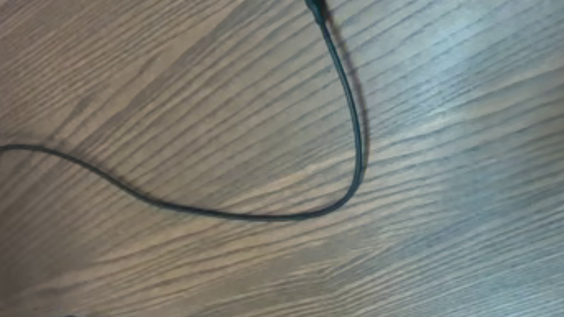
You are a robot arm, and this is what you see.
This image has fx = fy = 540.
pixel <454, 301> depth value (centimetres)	35.3
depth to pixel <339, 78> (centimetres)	35.0
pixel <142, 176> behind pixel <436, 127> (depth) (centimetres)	10.9
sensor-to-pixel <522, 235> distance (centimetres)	32.2
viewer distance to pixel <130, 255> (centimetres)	46.5
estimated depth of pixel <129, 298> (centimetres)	47.8
